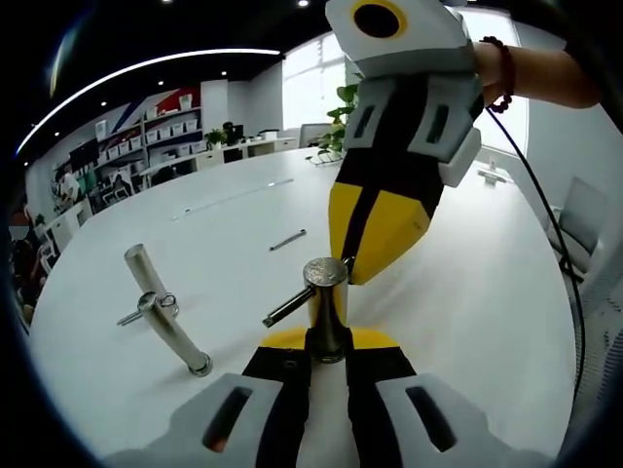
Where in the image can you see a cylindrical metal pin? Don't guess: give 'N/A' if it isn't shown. 325,292
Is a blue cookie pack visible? nope
